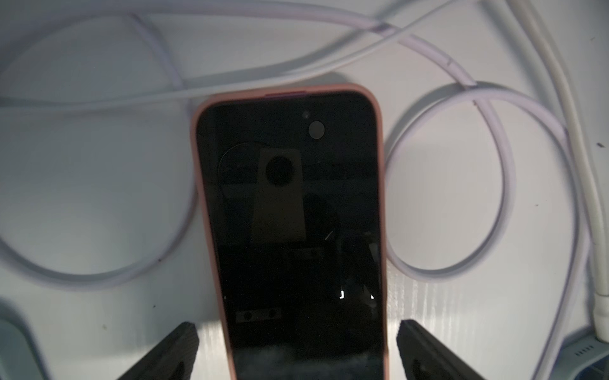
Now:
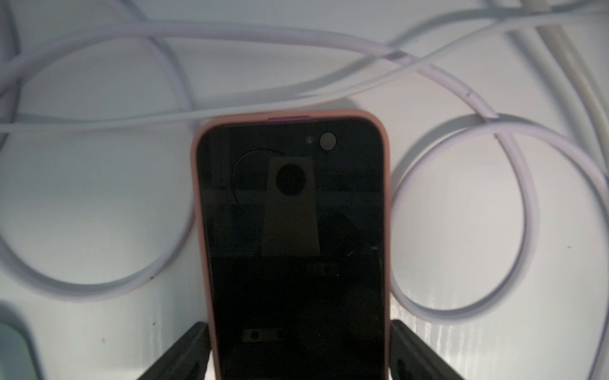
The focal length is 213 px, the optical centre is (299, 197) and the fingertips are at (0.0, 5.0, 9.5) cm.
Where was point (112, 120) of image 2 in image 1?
[102, 102]
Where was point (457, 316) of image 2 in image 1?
[443, 275]
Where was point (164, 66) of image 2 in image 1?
[151, 45]
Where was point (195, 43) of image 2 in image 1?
[180, 20]
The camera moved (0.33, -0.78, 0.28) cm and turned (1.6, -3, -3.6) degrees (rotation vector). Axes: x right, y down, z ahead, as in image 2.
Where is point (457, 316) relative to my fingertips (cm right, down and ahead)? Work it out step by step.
Same point in image 1: (443, 275)
Lens distortion: small, but non-square pixels can throw off triangulation
Depth ≈ 9.7 cm
Right of the camera ≈ 7.2 cm
Down from the camera ≈ 5.1 cm
From the fingertips = (right, down, depth) - fingertips = (7.2, 5.1, 9.7) - (0.0, 5.0, 9.5) = (7.2, 0.1, 0.2) cm
Between the fingers? no
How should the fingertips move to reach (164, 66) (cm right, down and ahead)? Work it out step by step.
Same point in image 1: (151, 45)
Lens distortion: small
Corrected for the turn = (151, 45) rotated by (-1.6, 3, 3.6) degrees = (179, 50)
Parallax in y = 50 - 66 = -16 px
Pixels from centre = 50 - 197 = -147 px
Depth = (focal length * move down - pixels from centre * move ahead) / parallax = (213 * (-0.78) - (-147) * 0.28) / (-16) = (-166.14 - (-41.16)) / (-16) = -124.98 / (-16) = 7.8 cm
Right of the camera ≈ -4.9 cm
Down from the camera ≈ -4.5 cm
From the fingertips = (right, down, depth) - fingertips = (-4.9, -4.5, 7.8) - (0.0, 5.0, 9.5) = (-4.9, -9.5, -1.7) cm
Between the fingers? no
